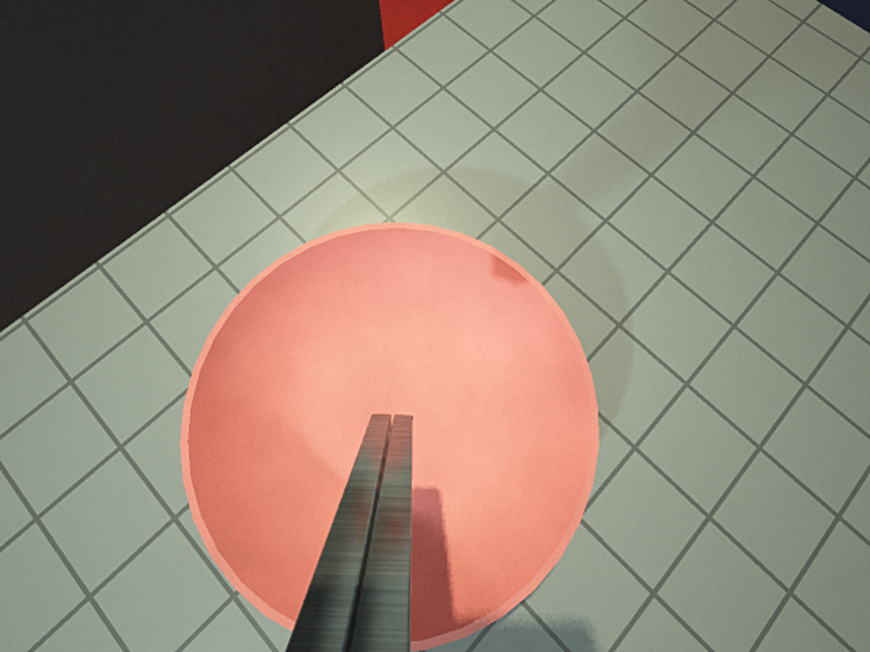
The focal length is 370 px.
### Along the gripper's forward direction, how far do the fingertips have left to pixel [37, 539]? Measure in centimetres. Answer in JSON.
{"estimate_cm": 2.0}

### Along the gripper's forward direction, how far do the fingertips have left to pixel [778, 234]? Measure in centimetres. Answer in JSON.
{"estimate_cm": 12.3}

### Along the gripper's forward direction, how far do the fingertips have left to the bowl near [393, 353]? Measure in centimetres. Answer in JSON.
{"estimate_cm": 7.2}

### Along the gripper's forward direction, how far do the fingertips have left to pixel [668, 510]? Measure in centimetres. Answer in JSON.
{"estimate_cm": 3.2}

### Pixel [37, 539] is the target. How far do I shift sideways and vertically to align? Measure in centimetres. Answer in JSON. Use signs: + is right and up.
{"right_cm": -16.6, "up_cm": -8.1}

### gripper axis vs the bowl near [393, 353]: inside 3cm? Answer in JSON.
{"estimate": true}

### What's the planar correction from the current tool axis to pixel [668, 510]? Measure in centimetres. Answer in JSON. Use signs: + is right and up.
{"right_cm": 12.3, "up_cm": -7.5}

